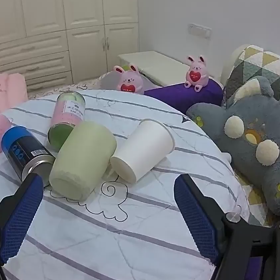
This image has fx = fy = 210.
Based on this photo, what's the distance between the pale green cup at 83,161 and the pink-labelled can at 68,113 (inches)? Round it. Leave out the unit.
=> 5
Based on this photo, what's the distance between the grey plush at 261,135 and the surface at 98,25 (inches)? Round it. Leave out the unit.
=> 73
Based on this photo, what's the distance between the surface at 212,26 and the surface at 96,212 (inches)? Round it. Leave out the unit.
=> 54
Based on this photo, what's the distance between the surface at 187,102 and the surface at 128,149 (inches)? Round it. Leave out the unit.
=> 26
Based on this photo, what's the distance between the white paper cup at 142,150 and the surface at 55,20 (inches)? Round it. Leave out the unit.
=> 75
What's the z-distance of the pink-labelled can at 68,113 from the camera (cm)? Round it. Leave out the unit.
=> 35
